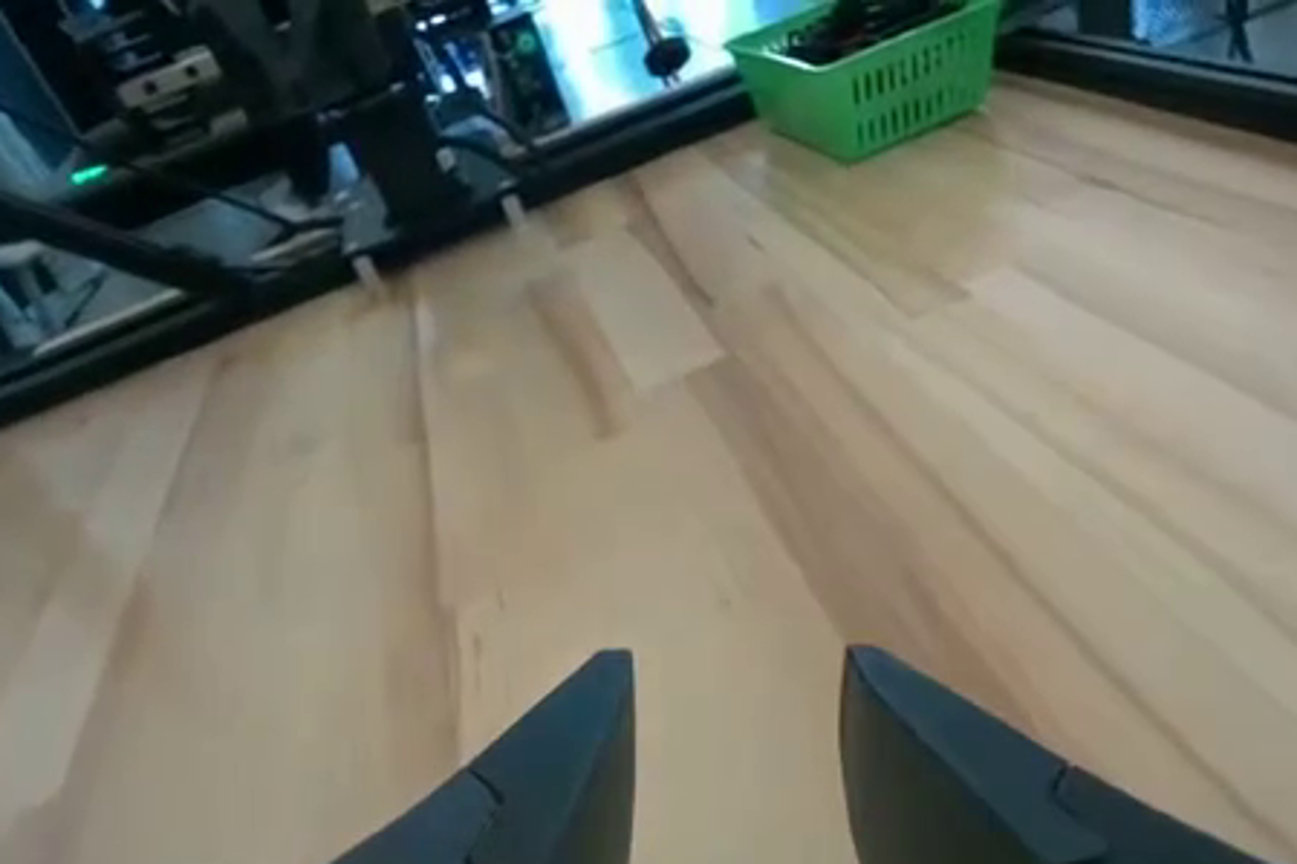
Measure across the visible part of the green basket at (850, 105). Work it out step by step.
Physical size ≈ 14.7 cm
Edges: (748, 90), (988, 76)
Size in the image = sqrt((988 - 748)^2 + (90 - 76)^2) = 240 px
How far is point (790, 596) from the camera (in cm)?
27.4
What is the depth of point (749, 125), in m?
0.639
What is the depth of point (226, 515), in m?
0.427
